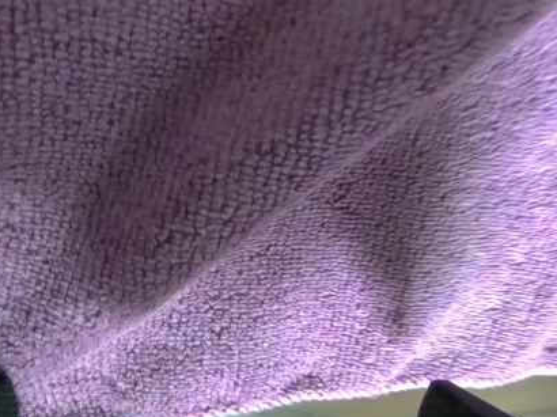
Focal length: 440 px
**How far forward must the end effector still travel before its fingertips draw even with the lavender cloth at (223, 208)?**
0.008 metres

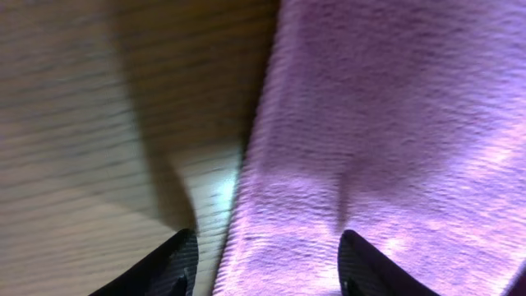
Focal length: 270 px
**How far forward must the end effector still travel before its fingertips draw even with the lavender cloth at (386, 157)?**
0.008 metres

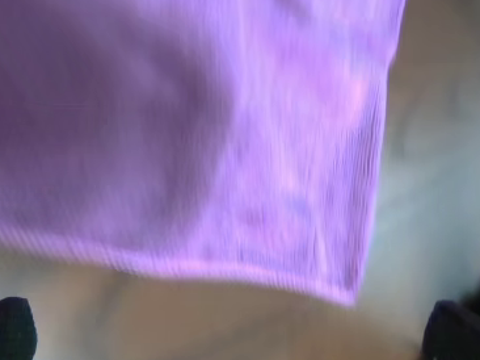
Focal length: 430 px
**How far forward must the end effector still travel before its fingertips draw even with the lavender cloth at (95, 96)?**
0.078 metres

